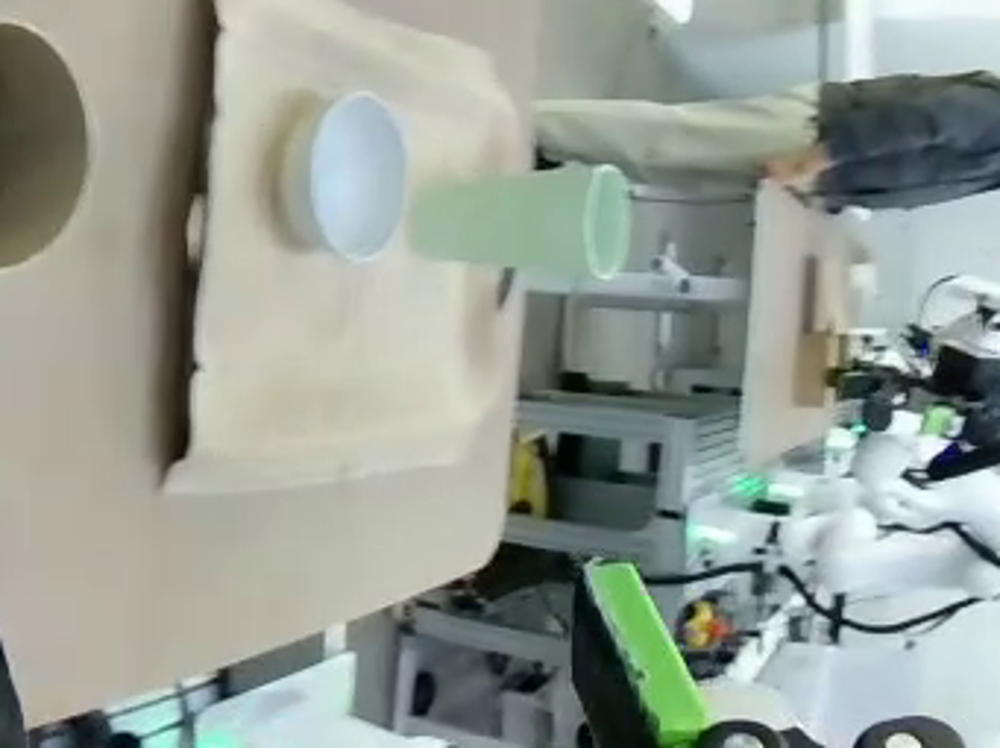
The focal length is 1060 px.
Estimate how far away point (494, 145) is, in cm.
95.7
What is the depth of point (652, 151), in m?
2.71
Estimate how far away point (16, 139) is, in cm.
39.5
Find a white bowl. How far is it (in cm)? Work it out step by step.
Position in the image: (341, 159)
Endpoints: (343, 98), (343, 256)
Size in pixels = 256 - 98 = 158 px
Actual size ~ 10.9 cm
Depth = focal length * actual size / size in pixels = 1060 * 10.9 / 158 = 73.1 cm
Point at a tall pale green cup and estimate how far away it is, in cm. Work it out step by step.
Position in the image: (558, 221)
Endpoints: (519, 177), (519, 268)
Size in pixels = 268 - 177 = 91 px
Actual size ~ 6.9 cm
Depth = focal length * actual size / size in pixels = 1060 * 6.9 / 91 = 80.4 cm
